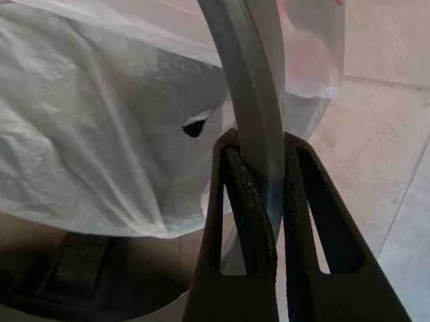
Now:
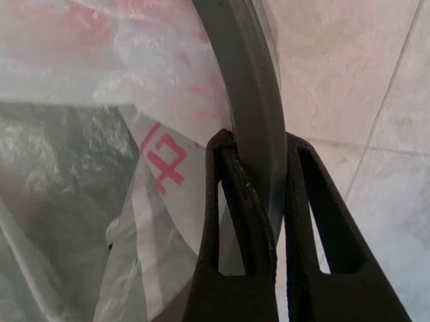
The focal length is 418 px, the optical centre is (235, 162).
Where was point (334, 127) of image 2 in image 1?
[419, 71]
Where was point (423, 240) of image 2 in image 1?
out of view
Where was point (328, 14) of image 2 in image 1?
out of view
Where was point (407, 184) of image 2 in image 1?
out of view
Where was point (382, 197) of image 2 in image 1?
out of view
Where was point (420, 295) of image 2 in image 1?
out of view
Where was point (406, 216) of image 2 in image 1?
out of view
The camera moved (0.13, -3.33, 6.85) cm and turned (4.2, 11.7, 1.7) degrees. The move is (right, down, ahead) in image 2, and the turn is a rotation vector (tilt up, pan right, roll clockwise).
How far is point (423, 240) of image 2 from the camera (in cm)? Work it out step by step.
Same point in image 1: out of view, so can't triangulate
Depth by eye ≈ 51.4 cm
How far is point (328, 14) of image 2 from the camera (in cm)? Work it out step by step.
Same point in image 1: out of view, so can't triangulate
Depth by eye ≈ 35.7 cm
